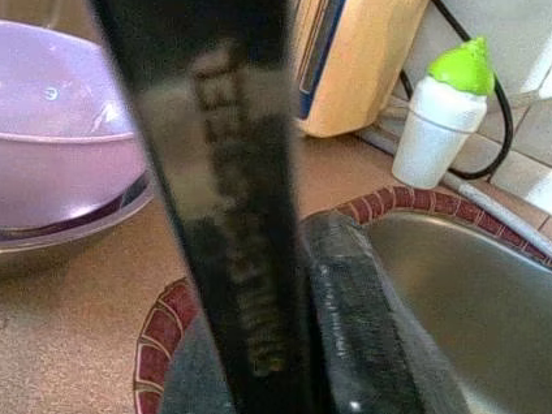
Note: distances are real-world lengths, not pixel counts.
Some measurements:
A straight line from the spot at pixel (508, 74) to the spot at pixel (142, 255) would be 364 millimeters long.
The spot at pixel (501, 356) has a depth from the camera of 414 millimeters.
The actual distance between the spot at pixel (471, 186) and the spot at pixel (425, 336) is close to 391 millimeters.
When the spot at pixel (471, 186) and the spot at pixel (391, 99) are compared by camera distance, the farther is the spot at pixel (391, 99).
